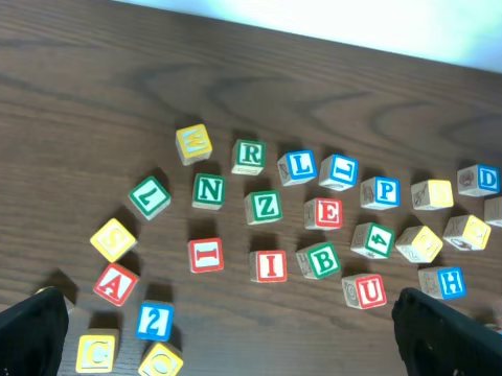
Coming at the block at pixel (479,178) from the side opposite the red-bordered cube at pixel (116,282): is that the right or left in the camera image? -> Right
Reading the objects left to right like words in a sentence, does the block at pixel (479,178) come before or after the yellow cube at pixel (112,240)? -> After
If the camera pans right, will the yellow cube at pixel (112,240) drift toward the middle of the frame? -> No
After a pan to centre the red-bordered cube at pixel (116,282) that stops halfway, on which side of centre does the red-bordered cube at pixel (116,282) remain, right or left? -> Left
